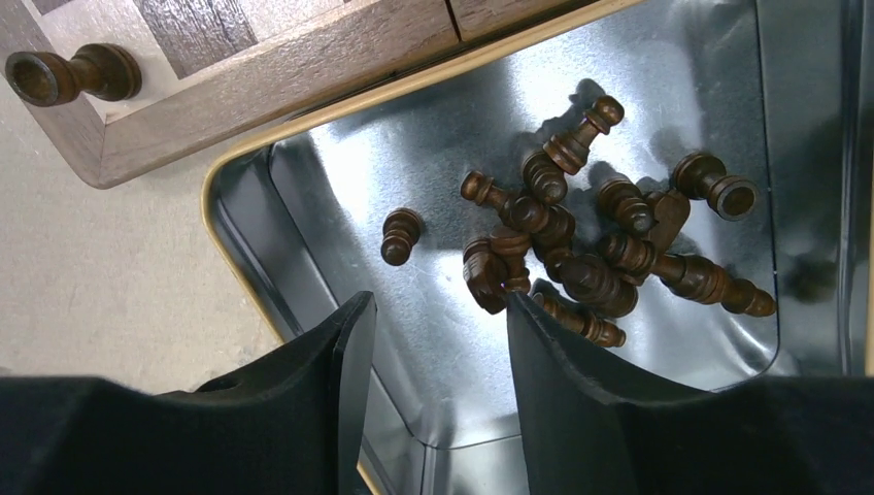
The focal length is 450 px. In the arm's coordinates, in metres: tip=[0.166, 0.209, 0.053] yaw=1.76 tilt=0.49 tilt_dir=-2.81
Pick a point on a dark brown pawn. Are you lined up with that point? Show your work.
Dark brown pawn: at (402, 226)
Where the gripper would land: (449, 248)
Gap right in the image ≈ -0.018 m
Gap up in the image ≈ 0.014 m
Image right, in the arm's axes = (cos(yaw), sin(yaw)) = (cos(1.76), sin(1.76)) = (-0.188, 0.982)
Image up, in the arm's axes = (-sin(yaw), cos(yaw)) = (-0.982, -0.188)
Move = gap right * image right + gap up * image up = -0.018 * (-0.188, 0.982) + 0.014 * (-0.982, -0.188) = (-0.010, -0.020) m
Target = tip + move = (0.166, 0.209) + (-0.010, -0.020) = (0.156, 0.189) m
Length of the move = sqrt((-0.010)^2 + (-0.020)^2) = 0.022 m
Lined up (within 0.02 m)? 0.022 >= 0.02, so no
